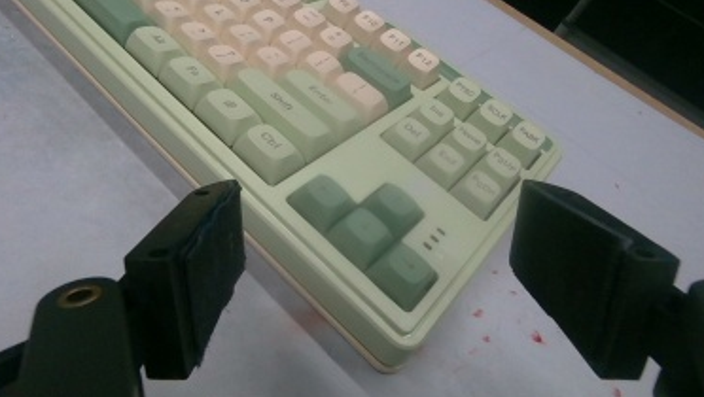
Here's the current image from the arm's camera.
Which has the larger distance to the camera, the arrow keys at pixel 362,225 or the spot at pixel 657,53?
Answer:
The spot at pixel 657,53.
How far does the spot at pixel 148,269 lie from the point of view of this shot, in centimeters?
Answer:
6.6 centimeters from the camera.
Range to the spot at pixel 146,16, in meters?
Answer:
0.180 meters, roughly.
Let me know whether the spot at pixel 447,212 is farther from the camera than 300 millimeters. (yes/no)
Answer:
no
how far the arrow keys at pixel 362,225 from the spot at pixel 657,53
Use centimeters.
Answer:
About 163.9 centimeters.
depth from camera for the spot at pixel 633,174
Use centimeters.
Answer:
Approximately 28.7 centimeters.
